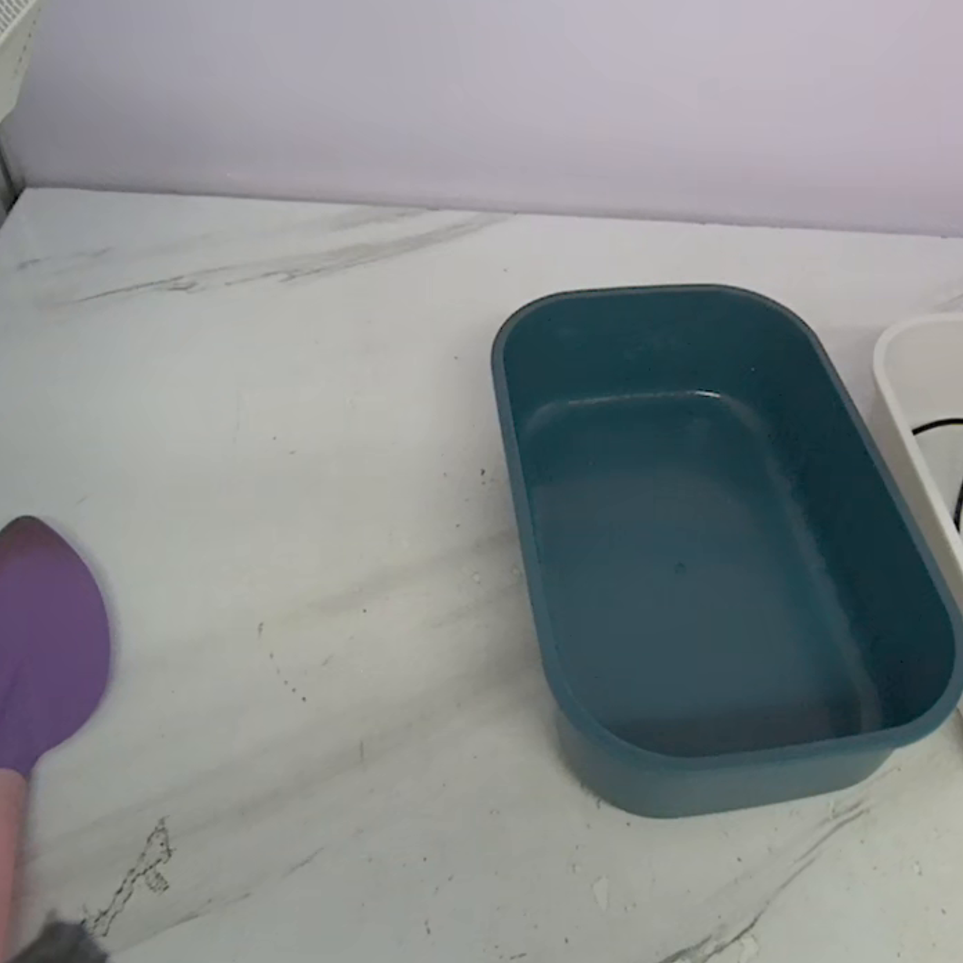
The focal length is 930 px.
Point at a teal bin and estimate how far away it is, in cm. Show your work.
Location: (751, 634)
Opposite edges: (526, 574), (903, 503)
Size in pixels = √((903 - 526)² + (574 - 503)²) = 384 px
Physical size ≈ 16.8 cm
Distance = focal length · physical size / size in pixels = 930 · 16.8 / 384 = 40.7 cm
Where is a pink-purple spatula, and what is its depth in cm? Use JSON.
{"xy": [14, 668], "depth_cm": 37.4}
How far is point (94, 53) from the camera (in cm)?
57.8
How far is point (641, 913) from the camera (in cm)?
34.2
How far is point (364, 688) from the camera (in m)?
0.39
